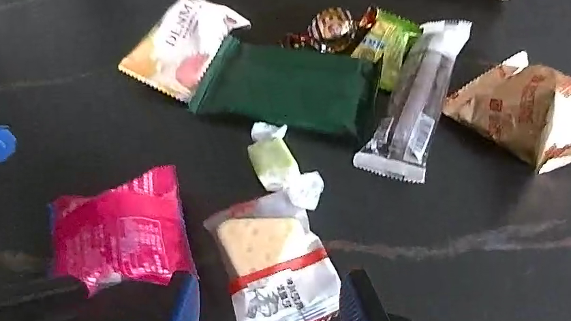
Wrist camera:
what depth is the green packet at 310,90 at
0.201 m
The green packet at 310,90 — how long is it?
0.089 m
